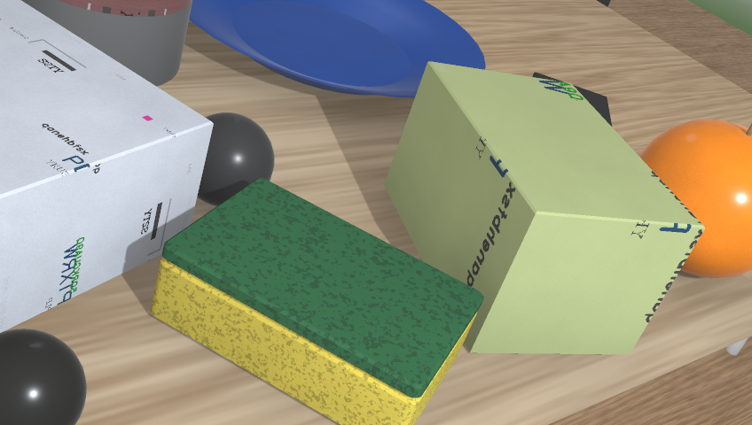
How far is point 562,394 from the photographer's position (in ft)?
1.142

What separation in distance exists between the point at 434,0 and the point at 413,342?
46.2 cm

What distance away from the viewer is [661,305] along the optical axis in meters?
0.424

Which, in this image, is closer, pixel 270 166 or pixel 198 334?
pixel 198 334

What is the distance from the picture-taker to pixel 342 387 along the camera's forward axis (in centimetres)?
29.1

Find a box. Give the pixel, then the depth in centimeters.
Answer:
[536,212], 31.6 centimeters

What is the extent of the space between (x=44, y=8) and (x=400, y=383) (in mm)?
256

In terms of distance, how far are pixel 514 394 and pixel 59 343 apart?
6.67 inches

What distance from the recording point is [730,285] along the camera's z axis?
460 millimetres

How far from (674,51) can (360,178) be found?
45.3 cm

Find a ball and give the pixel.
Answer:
(234, 157)

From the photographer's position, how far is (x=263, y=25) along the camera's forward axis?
54.9cm

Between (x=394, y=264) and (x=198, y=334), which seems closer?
(x=198, y=334)

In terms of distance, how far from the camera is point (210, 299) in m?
0.300

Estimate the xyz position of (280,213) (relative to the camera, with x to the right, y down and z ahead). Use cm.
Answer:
(-3.5, 0.0, 33.5)

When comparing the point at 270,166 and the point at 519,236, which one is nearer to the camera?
the point at 519,236

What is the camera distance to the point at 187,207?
0.343 metres

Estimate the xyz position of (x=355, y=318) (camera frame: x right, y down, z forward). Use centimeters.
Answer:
(-0.7, 3.5, 29.7)

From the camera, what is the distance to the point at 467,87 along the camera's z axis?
39.1 centimetres
